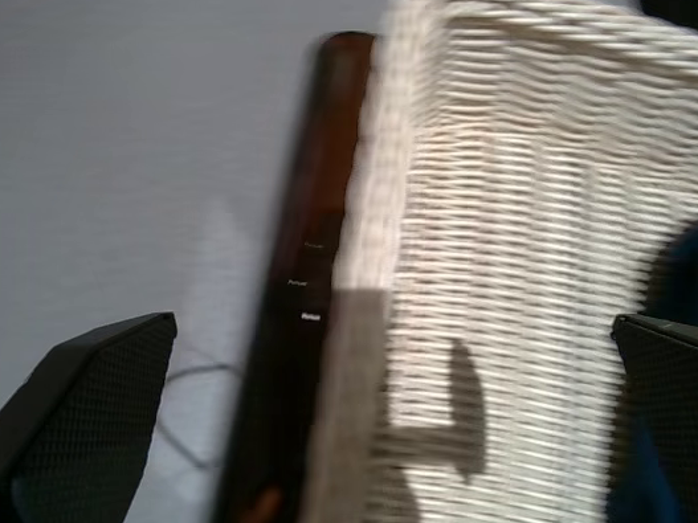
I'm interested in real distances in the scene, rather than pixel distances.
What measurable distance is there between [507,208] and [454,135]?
0.041 meters

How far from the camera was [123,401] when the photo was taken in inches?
3.37

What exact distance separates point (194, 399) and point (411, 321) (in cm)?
39.4

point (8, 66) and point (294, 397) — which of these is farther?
point (8, 66)

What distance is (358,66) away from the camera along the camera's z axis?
240 mm

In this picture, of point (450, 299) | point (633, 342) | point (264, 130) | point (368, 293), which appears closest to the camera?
point (633, 342)

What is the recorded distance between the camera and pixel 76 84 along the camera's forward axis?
25.00 inches

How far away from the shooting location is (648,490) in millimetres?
189

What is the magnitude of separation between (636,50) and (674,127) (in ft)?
0.156

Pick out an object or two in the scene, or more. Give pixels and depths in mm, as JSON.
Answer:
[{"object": "dark brown bar", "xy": [299, 305], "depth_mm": 201}]

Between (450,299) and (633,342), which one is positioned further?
(450,299)

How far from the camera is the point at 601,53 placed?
215 mm

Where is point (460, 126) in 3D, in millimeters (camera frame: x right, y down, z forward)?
(51, -62, 240)

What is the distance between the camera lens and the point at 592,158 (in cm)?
25.1

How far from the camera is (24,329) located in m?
0.542

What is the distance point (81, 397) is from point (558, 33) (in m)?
0.214

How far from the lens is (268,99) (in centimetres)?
64.4

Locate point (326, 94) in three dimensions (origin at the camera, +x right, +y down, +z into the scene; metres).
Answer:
(-0.010, -0.075, 0.235)
